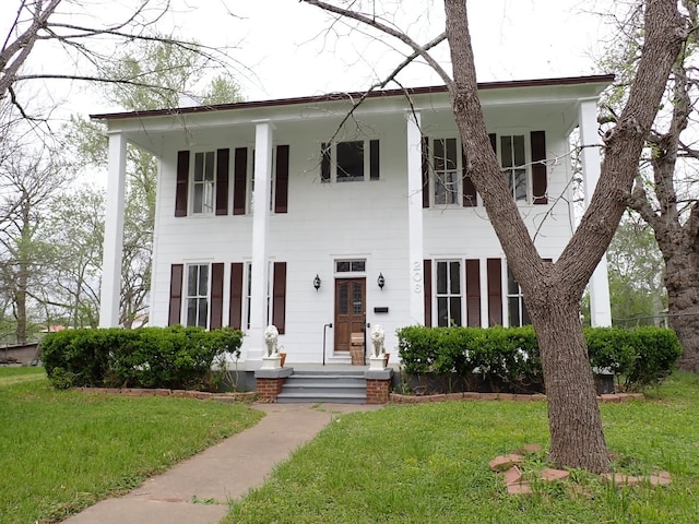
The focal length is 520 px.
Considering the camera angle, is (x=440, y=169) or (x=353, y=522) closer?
(x=353, y=522)

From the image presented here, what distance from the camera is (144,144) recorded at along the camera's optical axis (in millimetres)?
12617

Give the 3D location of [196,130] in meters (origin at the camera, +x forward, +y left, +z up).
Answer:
(11.80, 3.47, 2.98)

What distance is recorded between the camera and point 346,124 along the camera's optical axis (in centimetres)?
1163

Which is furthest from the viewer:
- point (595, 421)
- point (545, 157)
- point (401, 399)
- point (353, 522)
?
point (545, 157)

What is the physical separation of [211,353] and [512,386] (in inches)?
205

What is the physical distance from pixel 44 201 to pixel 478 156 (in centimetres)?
2117

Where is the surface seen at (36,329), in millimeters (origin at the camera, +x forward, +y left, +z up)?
(26641, 15990, -3433)

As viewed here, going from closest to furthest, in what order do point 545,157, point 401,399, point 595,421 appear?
1. point 595,421
2. point 401,399
3. point 545,157

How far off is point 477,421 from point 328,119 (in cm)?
713

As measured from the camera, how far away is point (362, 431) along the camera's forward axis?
243 inches

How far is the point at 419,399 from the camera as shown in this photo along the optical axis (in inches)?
334

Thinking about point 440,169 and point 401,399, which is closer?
point 401,399

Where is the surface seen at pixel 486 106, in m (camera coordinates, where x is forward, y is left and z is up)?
(10.38, -2.73, 3.10)

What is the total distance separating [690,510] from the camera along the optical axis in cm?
335

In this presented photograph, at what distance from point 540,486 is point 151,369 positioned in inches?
294

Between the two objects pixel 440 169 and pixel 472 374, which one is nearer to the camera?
pixel 472 374

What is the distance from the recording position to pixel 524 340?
330 inches

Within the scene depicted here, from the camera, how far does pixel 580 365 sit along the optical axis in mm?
4180

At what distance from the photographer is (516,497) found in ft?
12.0

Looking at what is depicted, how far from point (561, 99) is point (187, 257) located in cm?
890

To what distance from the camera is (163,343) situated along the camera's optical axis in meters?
9.20

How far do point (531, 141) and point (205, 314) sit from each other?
841 cm
